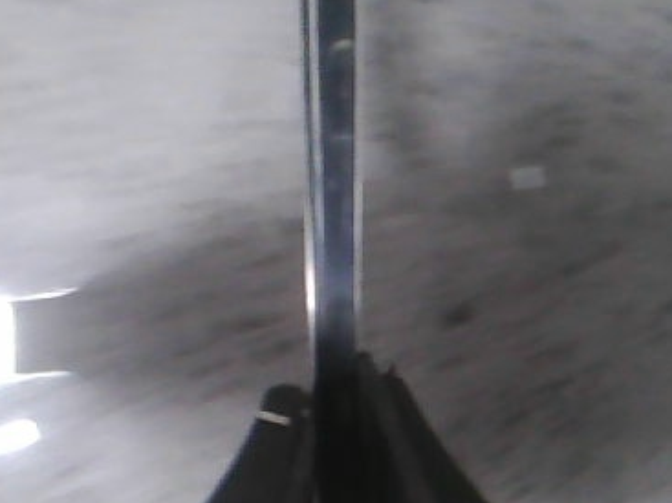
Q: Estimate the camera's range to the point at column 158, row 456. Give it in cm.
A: Around 15.0 centimeters.
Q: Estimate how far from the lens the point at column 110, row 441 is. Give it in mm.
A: Depth: 149 millimeters.
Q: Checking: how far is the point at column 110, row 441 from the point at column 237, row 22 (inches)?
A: They're about 2.8 inches apart.
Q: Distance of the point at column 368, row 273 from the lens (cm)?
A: Around 14.5 centimeters.
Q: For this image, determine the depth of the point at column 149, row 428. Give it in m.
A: Close to 0.149 meters.
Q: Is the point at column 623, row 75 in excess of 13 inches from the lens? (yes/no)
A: no
